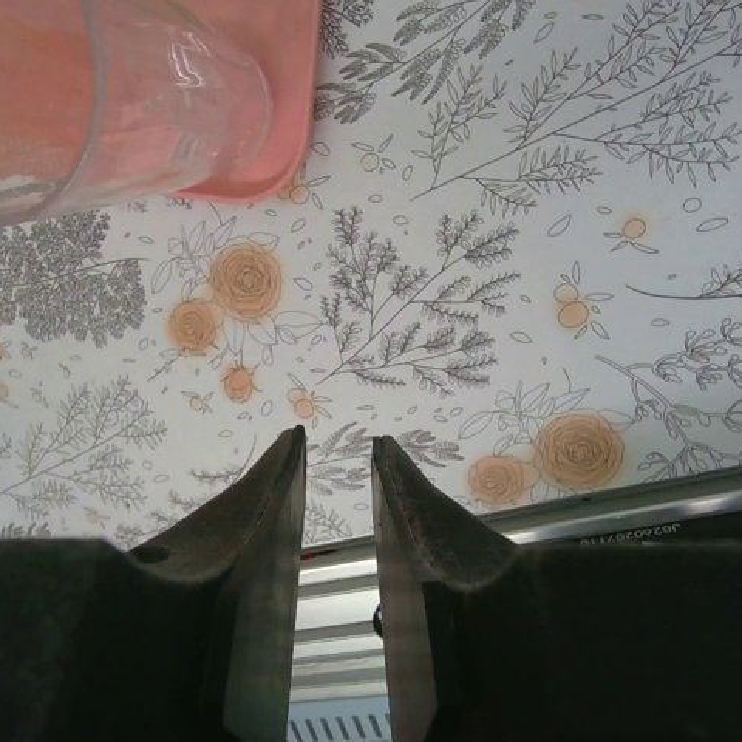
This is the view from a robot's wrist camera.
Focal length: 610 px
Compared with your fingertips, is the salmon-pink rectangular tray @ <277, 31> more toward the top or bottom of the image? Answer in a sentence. The salmon-pink rectangular tray @ <277, 31> is closer to the top edge than the fingertips.
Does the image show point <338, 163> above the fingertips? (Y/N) Y.
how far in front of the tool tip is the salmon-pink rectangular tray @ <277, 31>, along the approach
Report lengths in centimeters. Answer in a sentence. The remaining forward travel before the fingers are even with the salmon-pink rectangular tray @ <277, 31> is 20.1 cm.
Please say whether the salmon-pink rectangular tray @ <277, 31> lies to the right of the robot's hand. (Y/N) N
